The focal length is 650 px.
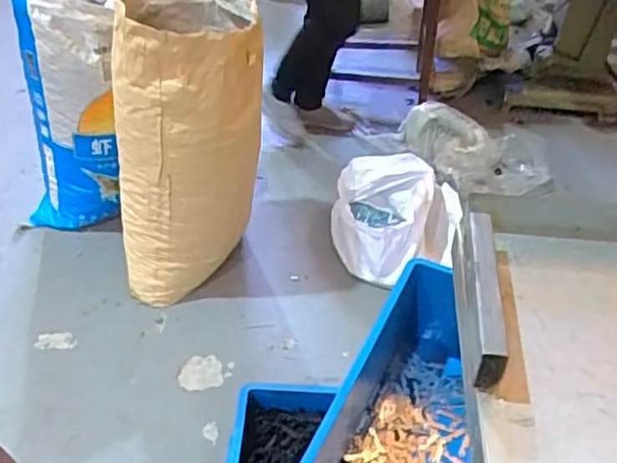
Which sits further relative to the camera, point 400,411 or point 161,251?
point 161,251

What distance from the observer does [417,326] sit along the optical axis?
4.246ft

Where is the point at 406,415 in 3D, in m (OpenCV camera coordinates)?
(0.178, 0.334, 1.179)

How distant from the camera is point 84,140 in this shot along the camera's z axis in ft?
5.430

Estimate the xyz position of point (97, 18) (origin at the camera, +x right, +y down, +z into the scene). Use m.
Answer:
(-0.472, -0.475, 1.456)

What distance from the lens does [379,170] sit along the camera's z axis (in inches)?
77.88

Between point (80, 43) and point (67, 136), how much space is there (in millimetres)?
265

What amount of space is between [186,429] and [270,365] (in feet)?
0.814

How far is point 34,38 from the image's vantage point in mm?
1472

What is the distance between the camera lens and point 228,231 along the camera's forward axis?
60.37 inches

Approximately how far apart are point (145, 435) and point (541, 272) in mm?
1033

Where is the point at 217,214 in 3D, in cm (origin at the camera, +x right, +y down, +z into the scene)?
(-20.6, -3.9, 147.6)

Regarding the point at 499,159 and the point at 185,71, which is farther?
the point at 499,159

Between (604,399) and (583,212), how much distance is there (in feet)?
0.706

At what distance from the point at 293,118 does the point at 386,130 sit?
379 millimetres

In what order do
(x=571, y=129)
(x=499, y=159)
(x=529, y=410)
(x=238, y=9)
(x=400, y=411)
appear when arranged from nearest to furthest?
(x=529, y=410), (x=400, y=411), (x=238, y=9), (x=499, y=159), (x=571, y=129)

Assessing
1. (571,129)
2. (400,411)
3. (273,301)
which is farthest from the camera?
(571,129)

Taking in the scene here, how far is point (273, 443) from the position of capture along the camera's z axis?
3.906 feet

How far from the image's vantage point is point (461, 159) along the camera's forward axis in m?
2.199

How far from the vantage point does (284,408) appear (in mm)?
1230

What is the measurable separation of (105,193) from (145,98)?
1.668ft

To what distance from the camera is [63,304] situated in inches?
66.37

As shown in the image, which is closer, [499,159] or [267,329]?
[267,329]
